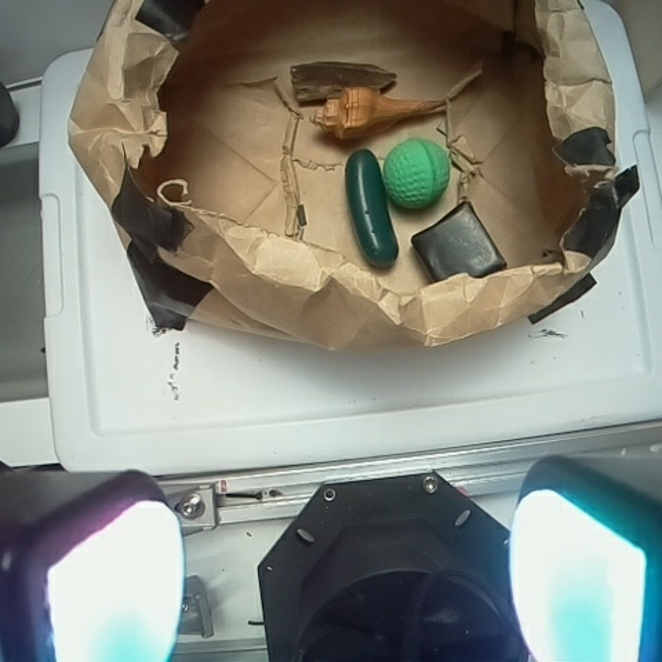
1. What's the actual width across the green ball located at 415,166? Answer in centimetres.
Somewhere near 4.0 centimetres.
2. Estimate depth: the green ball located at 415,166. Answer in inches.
11.0 inches, roughly.
